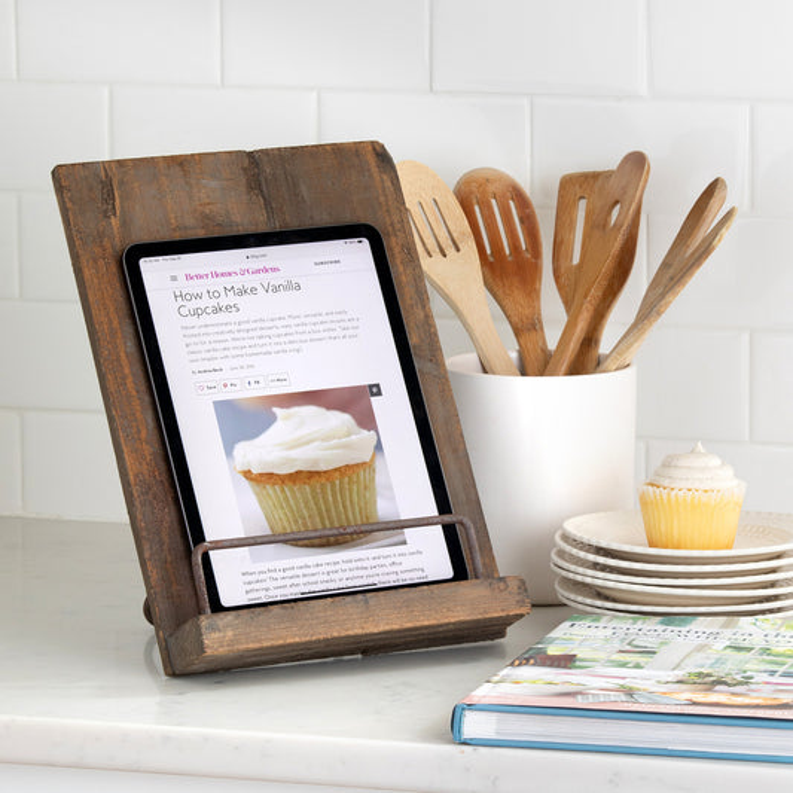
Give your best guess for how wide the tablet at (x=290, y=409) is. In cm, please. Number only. 17
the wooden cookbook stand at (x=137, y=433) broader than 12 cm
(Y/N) Y.
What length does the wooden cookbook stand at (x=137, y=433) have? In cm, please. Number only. 33
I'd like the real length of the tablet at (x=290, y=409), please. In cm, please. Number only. 24
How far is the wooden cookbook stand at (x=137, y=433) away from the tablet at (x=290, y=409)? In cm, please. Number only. 10
